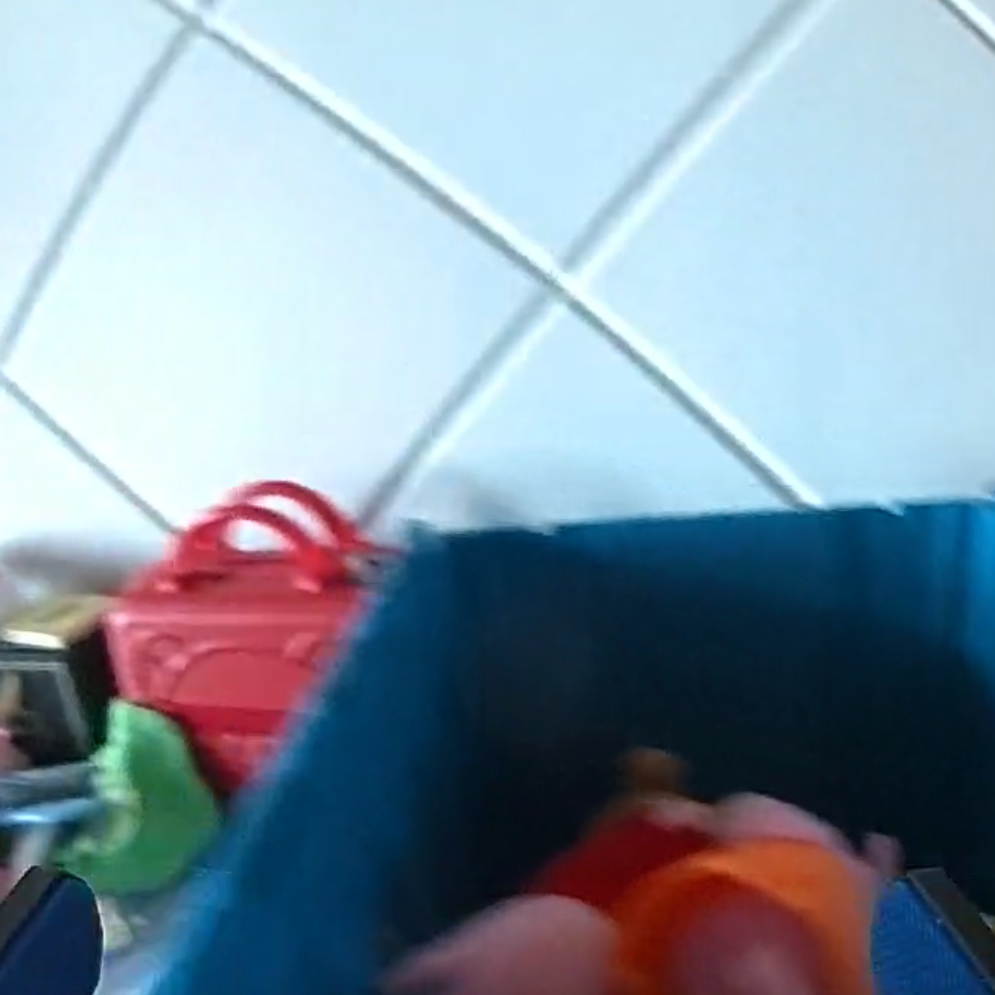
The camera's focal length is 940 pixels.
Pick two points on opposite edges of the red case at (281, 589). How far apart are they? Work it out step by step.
Actual span ≈ 23.0 cm
Opposite edges: (162, 709), (349, 522)
Apparent span = √((349 - 162)² + (709 - 522)²) = 264 px
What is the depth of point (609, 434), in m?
0.79
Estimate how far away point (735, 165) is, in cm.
68.4
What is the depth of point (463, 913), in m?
0.51
